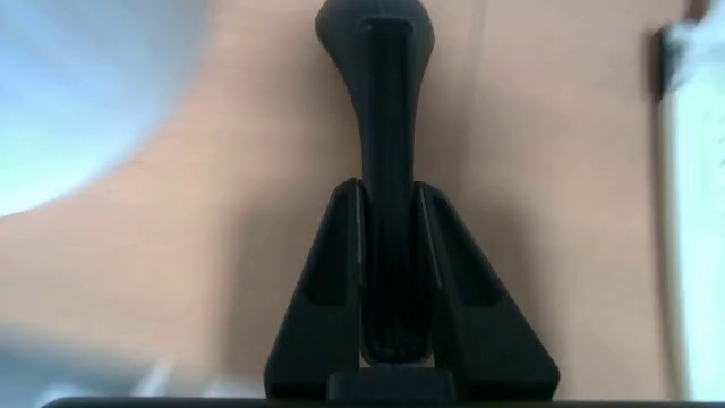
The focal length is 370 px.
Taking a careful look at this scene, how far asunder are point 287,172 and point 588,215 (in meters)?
0.122

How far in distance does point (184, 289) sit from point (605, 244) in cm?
16.0

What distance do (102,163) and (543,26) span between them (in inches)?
8.21

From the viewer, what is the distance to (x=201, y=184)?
149mm

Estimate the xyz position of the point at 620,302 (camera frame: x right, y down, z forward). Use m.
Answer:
(0.098, 0.037, 0.138)

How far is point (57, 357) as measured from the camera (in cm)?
13.1

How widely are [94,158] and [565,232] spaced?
0.630ft

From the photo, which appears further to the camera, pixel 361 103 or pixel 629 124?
pixel 629 124

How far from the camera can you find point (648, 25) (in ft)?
0.556

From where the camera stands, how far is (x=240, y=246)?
14.0 cm

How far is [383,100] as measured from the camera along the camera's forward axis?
0.120 meters

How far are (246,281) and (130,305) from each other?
0.137 ft

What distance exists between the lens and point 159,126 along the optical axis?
0.157 m

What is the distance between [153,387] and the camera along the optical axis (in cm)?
12.9

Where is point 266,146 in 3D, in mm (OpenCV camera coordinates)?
(-39, -24, 156)

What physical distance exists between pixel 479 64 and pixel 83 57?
0.539 feet

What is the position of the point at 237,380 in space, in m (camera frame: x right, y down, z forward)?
(-0.043, 0.062, 0.130)

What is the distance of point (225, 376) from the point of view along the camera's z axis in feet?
0.417

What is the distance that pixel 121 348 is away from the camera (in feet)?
0.422

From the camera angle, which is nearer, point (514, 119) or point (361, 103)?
point (361, 103)
